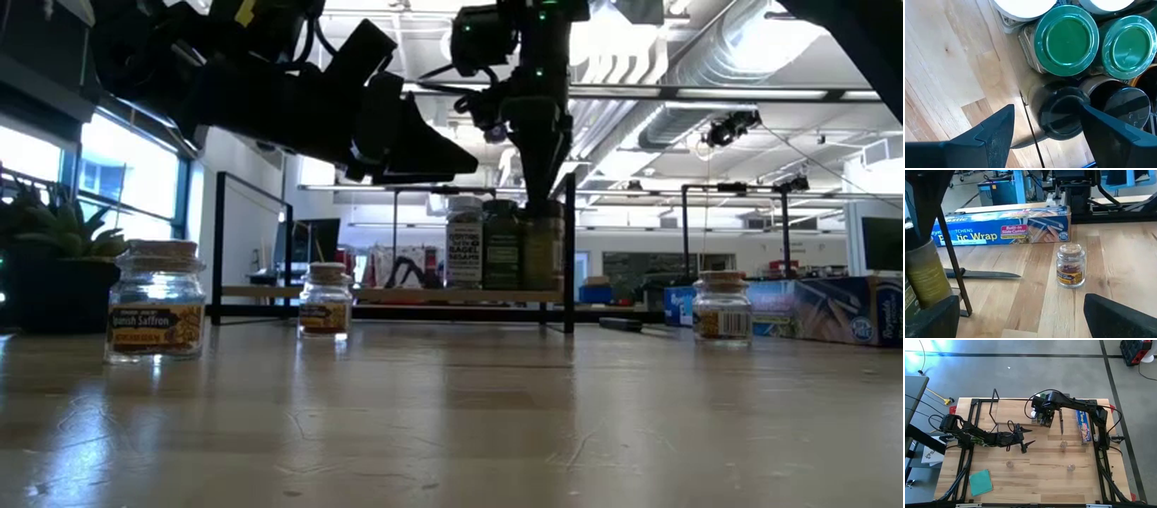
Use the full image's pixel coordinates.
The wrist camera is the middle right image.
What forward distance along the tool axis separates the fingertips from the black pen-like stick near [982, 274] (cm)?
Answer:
26.7
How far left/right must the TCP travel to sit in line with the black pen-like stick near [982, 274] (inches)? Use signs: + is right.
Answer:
-1.7
